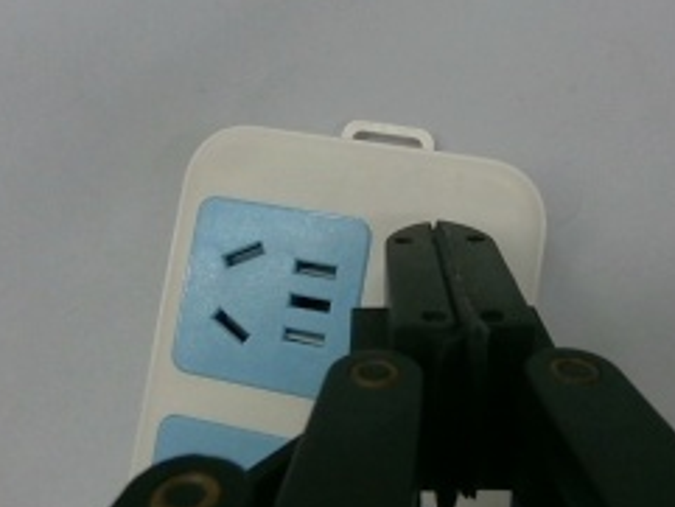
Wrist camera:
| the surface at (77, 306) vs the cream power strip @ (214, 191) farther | The surface at (77, 306). |
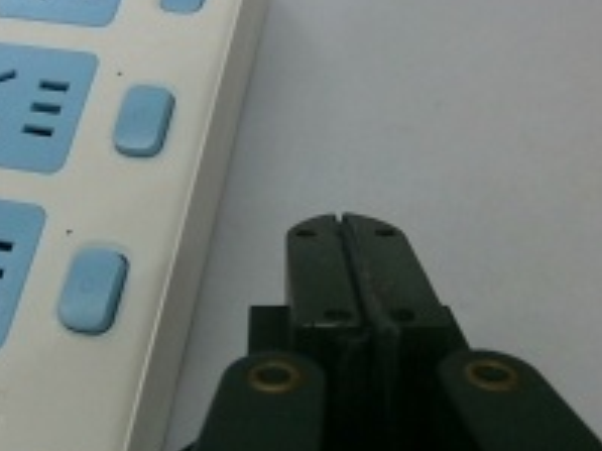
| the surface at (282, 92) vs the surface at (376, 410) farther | The surface at (282, 92). |
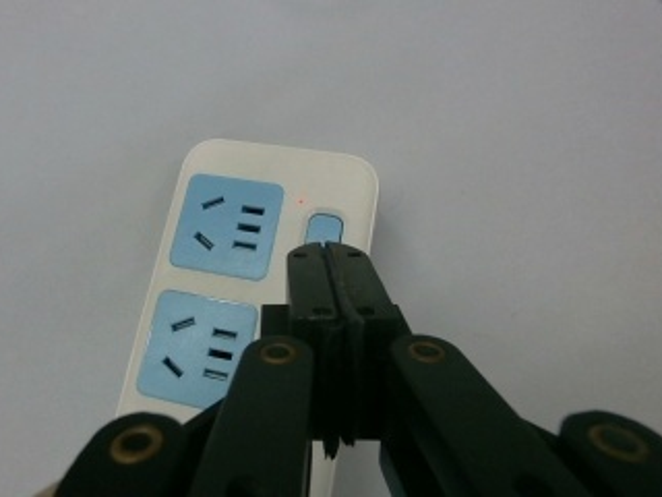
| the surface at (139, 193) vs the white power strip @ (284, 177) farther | The surface at (139, 193). |
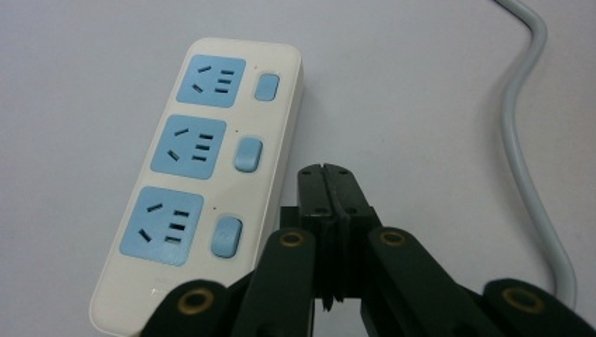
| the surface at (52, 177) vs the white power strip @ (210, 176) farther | The surface at (52, 177). |
